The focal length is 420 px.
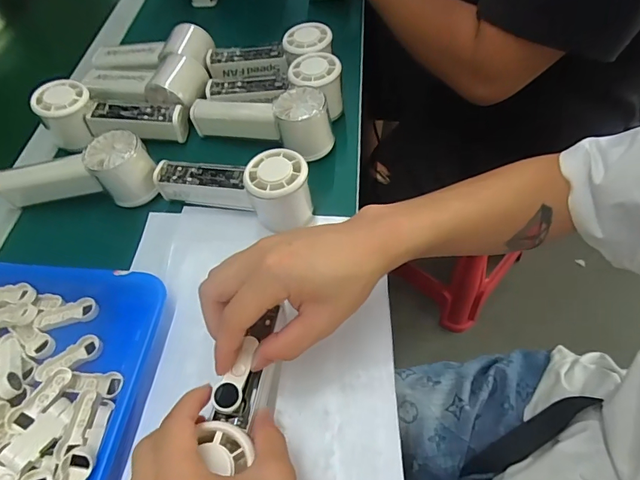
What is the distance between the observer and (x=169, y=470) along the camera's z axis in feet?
0.670

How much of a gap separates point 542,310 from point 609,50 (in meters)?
0.760

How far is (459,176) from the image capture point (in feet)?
2.333

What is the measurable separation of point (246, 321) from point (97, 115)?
337mm

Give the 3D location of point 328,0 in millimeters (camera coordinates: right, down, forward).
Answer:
(13, -359, 626)

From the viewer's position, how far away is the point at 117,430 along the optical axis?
29.5 centimetres

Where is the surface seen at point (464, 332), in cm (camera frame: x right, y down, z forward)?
(37.6, 24.1, 108.0)

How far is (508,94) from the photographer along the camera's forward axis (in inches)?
19.63

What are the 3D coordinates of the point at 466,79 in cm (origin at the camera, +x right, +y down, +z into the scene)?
(16.9, -18.5, 47.9)

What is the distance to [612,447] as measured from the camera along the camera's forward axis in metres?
0.344

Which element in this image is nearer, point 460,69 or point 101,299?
point 101,299

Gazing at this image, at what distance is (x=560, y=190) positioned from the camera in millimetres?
330

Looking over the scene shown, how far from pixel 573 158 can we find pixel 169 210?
0.370 meters

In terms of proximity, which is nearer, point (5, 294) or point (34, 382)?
point (34, 382)

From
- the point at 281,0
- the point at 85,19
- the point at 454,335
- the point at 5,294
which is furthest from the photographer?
the point at 85,19

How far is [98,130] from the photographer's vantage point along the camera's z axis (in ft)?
1.511

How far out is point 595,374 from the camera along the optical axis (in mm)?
418

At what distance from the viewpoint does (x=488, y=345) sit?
1074mm

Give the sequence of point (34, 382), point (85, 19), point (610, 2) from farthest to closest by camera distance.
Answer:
point (85, 19) → point (610, 2) → point (34, 382)

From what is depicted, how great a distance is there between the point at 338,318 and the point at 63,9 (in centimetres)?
148.9

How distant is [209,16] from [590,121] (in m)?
0.597

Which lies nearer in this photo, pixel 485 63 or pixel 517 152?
pixel 485 63

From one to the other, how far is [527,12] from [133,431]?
52.7 cm
